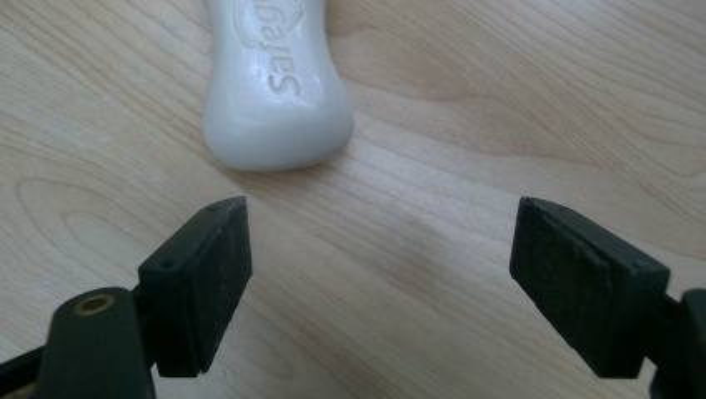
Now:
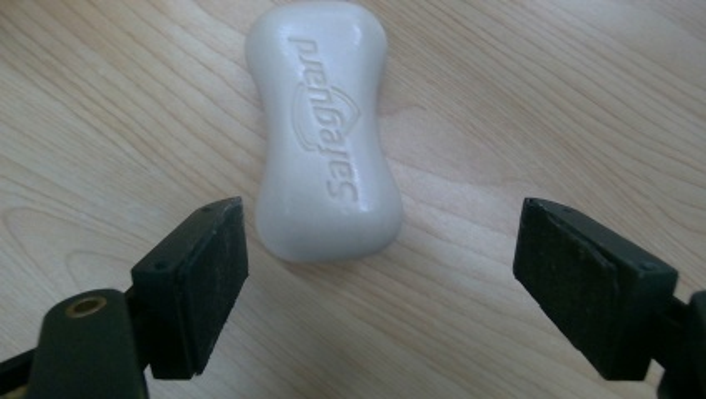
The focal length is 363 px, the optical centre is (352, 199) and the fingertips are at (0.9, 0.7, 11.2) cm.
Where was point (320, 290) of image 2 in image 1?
[278, 209]
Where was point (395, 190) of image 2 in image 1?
[344, 91]
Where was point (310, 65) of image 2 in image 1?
out of view
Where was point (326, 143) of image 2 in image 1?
[268, 40]
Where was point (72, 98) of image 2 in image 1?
[21, 28]
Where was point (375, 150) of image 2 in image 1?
[320, 49]
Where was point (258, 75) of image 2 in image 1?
out of view
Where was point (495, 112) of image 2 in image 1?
[450, 30]
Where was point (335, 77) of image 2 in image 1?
out of view
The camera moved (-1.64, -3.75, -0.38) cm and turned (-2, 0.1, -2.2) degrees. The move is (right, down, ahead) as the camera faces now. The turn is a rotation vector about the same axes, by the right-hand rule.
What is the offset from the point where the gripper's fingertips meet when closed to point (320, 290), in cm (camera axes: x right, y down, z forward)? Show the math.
Same point in image 1: (278, 209)
Lens distortion: small
Corrected for the turn = (278, 209) rotated by (2, -0.1, 2.2) degrees = (277, 193)
Disparity in y = 193 - 290 = -97 px
Pixels from centre = 193 - 199 = -6 px
Depth = (focal length · move down - pixels from centre · move ahead) / disparity = (363 · (-3.75) - (-6) · (-0.38)) / (-97) = (-1361.25 - 2.28) / (-97) = -1363.53 / (-97) = 14.1 cm
Right of the camera = (x - centre x) · depth / focal length = (320 - 352) · 14.1 / 363 = -1.2 cm
Down from the camera = (y - centre y) · depth / focal length = (290 - 199) · 14.1 / 363 = 3.5 cm
From the fingertips = (right, down, depth) - fingertips = (-1.2, 3.5, 14.1) - (0.9, 0.7, 11.2) = (-2.1, 2.8, 2.9) cm
Between the fingers? no
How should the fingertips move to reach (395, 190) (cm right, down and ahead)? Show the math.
Same point in image 1: (344, 91)
Lens distortion: small
Corrected for the turn = (344, 91) rotated by (2, -0.1, 2.2) degrees = (348, 77)
Disparity in y = 77 - 190 = -113 px
Pixels from centre = 77 - 199 = -122 px
Depth = (focal length · move down - pixels from centre · move ahead) / disparity = (363 · (-3.75) - (-122) · (-0.38)) / (-113) = (-1361.25 - 46.36) / (-113) = -1407.61 / (-113) = 12.5 cm
Right of the camera = (x - centre x) · depth / focal length = (395 - 352) · 12.5 / 363 = 1.5 cm
Down from the camera = (y - centre y) · depth / focal length = (190 - 199) · 12.5 / 363 = -0.3 cm
From the fingertips = (right, down, depth) - fingertips = (1.5, -0.3, 12.5) - (0.9, 0.7, 11.2) = (0.6, -1.0, 1.3) cm
Between the fingers? maybe
